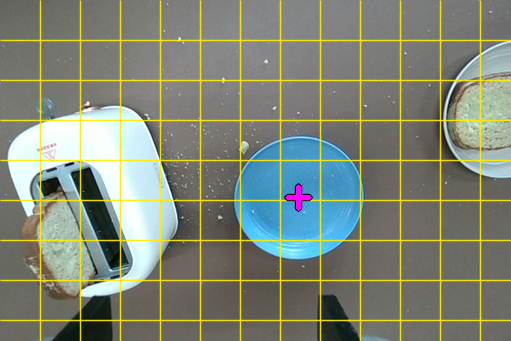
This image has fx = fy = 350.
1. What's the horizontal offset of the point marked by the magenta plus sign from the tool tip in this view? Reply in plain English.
It comes to 10.6 cm right.
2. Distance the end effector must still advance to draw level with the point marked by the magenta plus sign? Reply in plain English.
Something like 39.2 cm.
